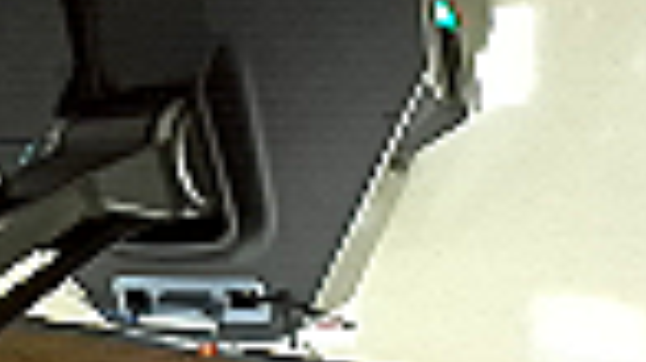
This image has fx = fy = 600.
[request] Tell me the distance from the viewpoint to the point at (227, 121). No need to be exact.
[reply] Its depth is about 61 cm.
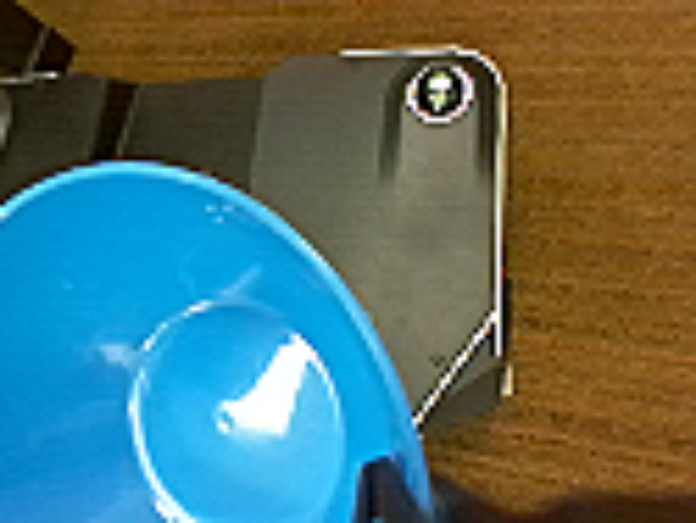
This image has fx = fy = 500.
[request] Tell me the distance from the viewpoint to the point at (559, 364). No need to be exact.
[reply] Its depth is about 56 cm.
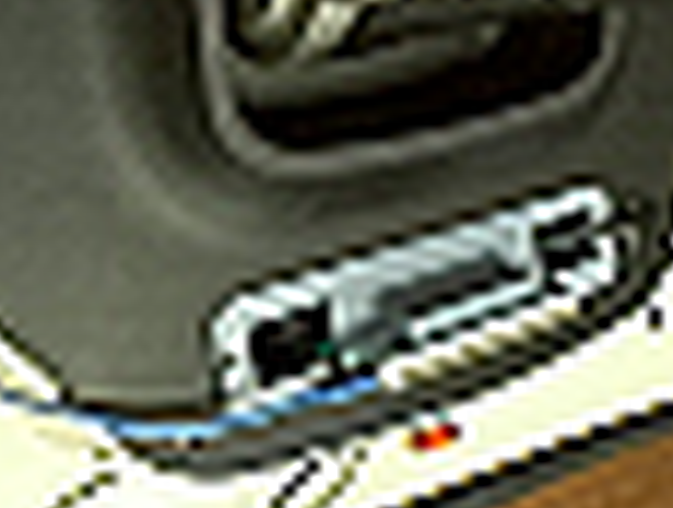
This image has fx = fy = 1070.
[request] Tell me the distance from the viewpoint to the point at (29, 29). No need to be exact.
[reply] Its depth is about 39 cm.
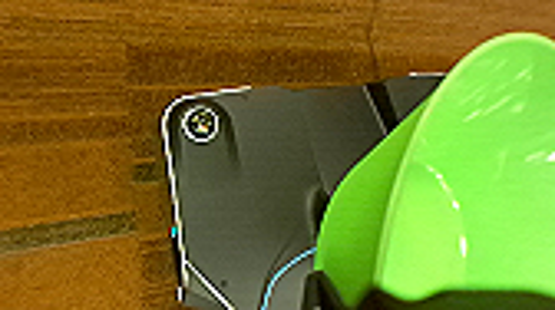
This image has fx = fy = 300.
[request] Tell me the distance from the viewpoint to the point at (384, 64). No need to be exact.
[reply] Its depth is about 96 cm.
